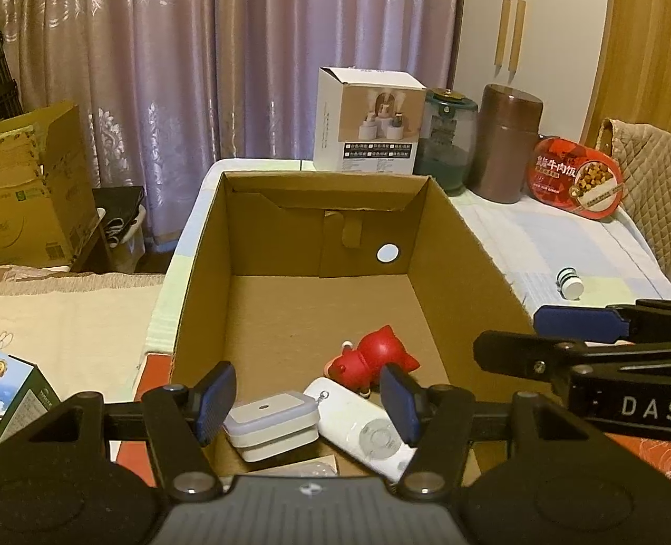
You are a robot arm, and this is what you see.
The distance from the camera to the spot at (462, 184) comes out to 65 cm.
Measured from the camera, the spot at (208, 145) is 146 cm away.
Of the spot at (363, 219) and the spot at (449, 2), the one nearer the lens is the spot at (363, 219).
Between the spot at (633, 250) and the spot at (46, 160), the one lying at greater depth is the spot at (46, 160).
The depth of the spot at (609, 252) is 56 cm.
